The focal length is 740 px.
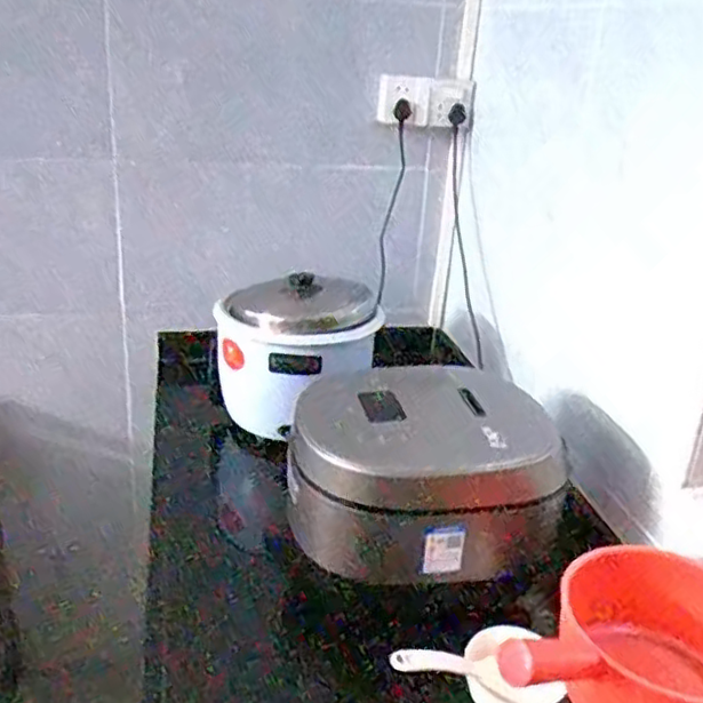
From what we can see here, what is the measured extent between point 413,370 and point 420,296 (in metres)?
0.620

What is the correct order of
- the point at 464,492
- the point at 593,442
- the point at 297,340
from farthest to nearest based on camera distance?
the point at 297,340
the point at 593,442
the point at 464,492

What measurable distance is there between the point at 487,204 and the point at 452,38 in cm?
35.9

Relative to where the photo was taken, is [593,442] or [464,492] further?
[593,442]

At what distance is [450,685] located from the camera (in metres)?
0.807

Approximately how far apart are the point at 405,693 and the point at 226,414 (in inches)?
22.81

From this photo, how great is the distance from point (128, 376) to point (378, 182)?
68.0cm

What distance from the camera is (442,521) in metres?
0.811

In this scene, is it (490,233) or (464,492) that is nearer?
(464,492)

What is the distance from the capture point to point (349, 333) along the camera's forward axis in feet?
3.883

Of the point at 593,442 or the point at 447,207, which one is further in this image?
the point at 447,207

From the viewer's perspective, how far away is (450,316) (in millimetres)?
1614

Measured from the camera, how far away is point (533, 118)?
1.256 metres

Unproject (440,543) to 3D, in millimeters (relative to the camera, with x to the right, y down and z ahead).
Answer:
(98, 211, 817)

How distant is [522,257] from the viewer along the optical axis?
1255 millimetres

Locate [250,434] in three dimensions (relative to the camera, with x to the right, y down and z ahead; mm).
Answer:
(-171, 141, 1251)

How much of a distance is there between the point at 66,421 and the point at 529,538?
1.102 meters

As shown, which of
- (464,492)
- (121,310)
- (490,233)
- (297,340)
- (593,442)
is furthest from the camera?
(121,310)

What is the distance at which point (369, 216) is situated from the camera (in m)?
1.527

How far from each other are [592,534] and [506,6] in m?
0.919

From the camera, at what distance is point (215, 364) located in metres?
1.261

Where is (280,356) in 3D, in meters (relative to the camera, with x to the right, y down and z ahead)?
(-0.114, 0.007, 1.183)

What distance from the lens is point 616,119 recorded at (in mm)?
1009
